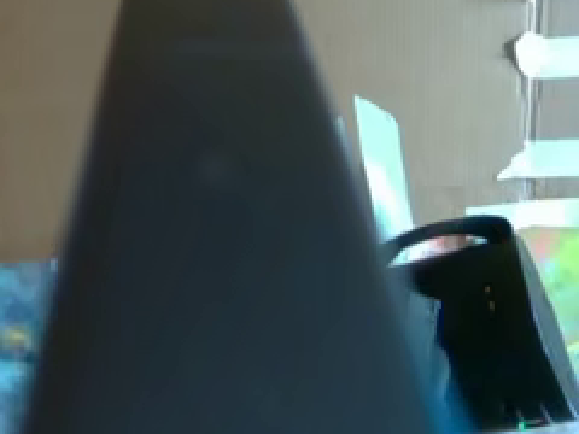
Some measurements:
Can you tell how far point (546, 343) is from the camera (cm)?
approx. 23.7 centimetres
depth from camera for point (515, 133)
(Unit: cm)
approx. 106.6 centimetres
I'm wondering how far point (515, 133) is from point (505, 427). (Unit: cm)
approx. 87.1 centimetres
